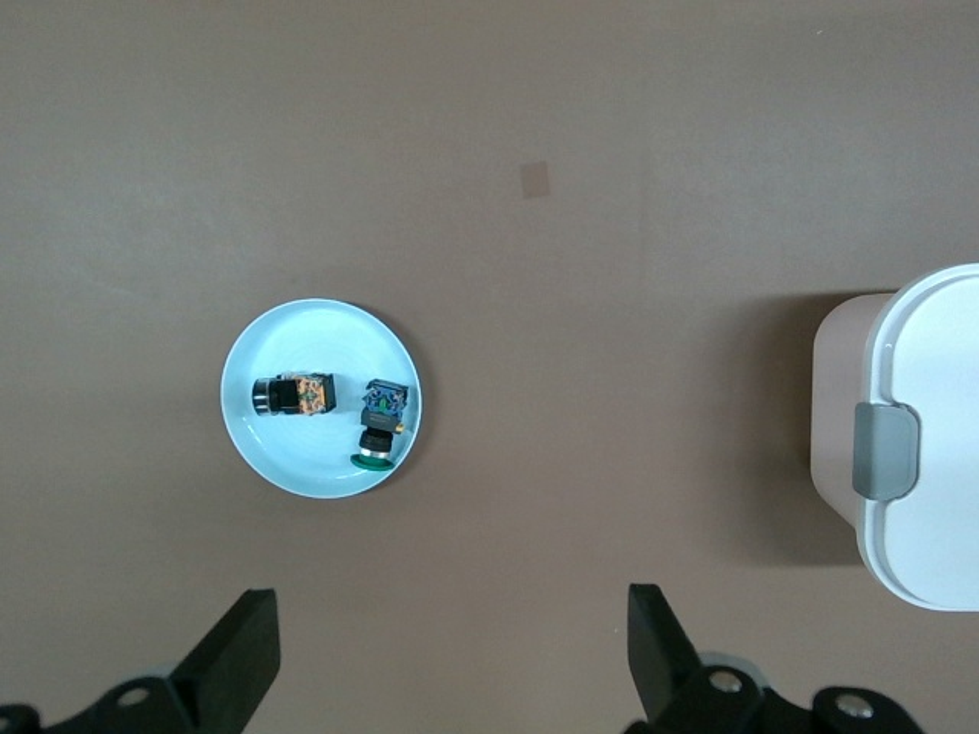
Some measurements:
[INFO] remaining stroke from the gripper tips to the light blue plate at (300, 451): 15 inches
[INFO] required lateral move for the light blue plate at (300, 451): left
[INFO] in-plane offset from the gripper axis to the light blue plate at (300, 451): left by 7 inches; down by 2 inches
